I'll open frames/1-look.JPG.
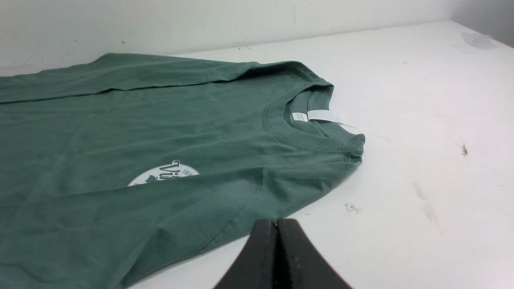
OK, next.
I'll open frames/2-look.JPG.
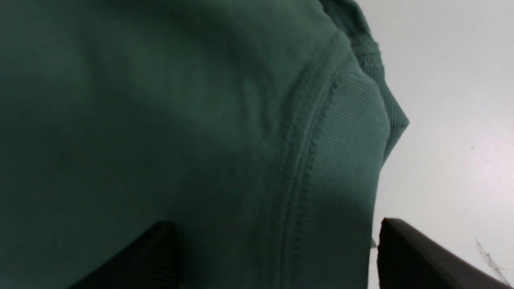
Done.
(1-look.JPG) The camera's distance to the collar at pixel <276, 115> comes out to 0.471 m.
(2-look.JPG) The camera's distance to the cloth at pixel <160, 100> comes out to 0.117 m.
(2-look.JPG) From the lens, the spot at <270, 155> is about 0.103 m away.
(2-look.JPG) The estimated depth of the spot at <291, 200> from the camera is 0.101 m.
